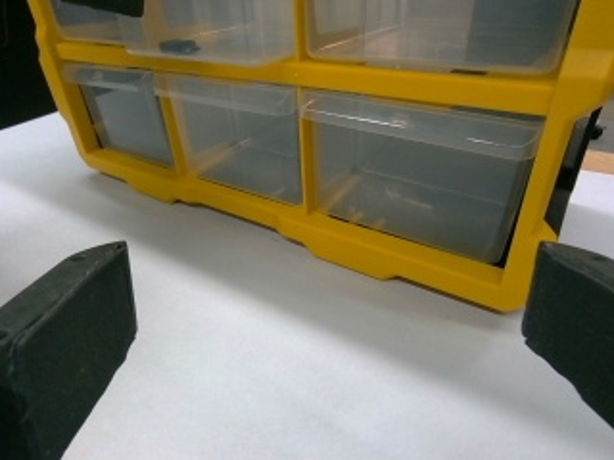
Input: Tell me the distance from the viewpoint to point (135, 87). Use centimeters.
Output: ~29.3 centimeters
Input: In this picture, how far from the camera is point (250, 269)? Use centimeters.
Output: ~26.7 centimeters
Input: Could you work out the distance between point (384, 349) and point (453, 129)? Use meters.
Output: ~0.110 meters
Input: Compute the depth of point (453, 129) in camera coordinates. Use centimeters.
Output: ~18.7 centimeters
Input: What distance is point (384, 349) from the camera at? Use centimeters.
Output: ~21.0 centimeters
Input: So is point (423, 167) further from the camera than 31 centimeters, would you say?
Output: No
